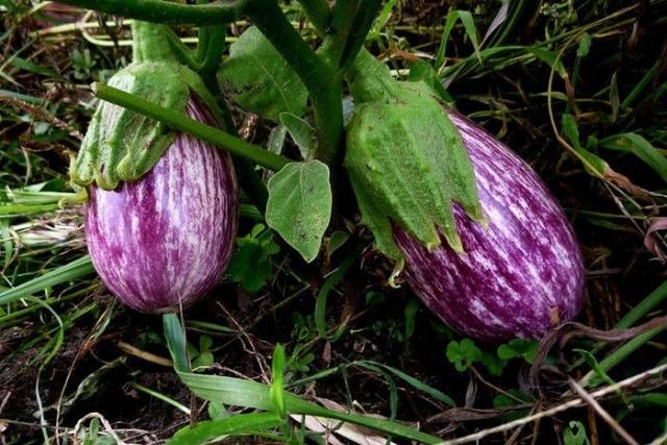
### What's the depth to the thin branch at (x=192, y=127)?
The distance from the camera to the thin branch at (x=192, y=127) comes out to 24.7 in.

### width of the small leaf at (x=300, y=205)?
A grasp on the small leaf at (x=300, y=205) requires a jaw opening of about 1.3 in.

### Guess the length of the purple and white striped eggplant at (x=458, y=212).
Tip to tip, the purple and white striped eggplant at (x=458, y=212) measures about 6.6 in.

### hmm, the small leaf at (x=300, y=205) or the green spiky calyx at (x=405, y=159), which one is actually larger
When sizing up the small leaf at (x=300, y=205) and the green spiky calyx at (x=405, y=159), the larger one is the green spiky calyx.

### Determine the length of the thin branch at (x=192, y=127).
Physically, the thin branch at (x=192, y=127) is about 4.1 in in length.

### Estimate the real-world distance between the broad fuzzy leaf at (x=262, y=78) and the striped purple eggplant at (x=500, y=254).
The striped purple eggplant at (x=500, y=254) lies at a distance from the broad fuzzy leaf at (x=262, y=78) of about 6.4 in.

